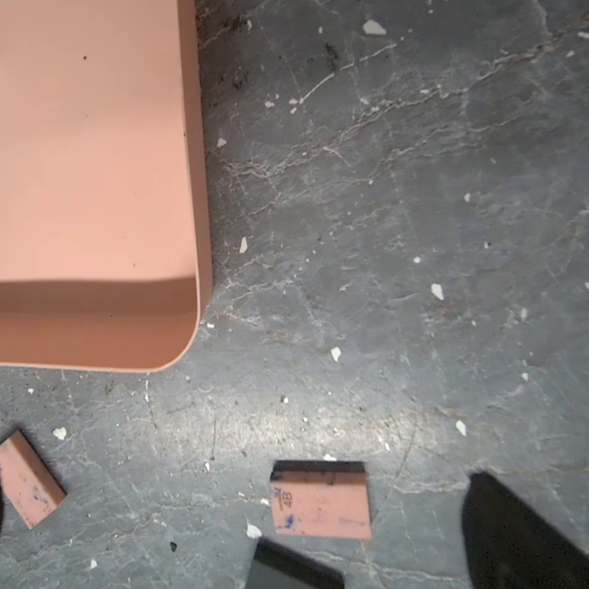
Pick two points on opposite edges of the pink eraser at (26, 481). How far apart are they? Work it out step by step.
Physical size ≈ 4.4 cm
Edges: (0, 445), (49, 514)
Size in the image = √((49 − 0)² + (514 − 445)²) = 85 px
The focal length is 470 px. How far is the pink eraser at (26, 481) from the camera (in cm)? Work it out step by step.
Distance = focal length × physical size / size in the image = 470 × 4.4 / 85 = 24.3 cm
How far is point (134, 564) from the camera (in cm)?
25.6
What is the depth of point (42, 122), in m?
0.237
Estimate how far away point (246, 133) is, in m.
0.213
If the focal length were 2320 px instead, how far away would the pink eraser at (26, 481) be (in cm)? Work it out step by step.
Distance = focal length × physical size / size in the image = 2320 × 4.4 / 85 = 120.1 cm
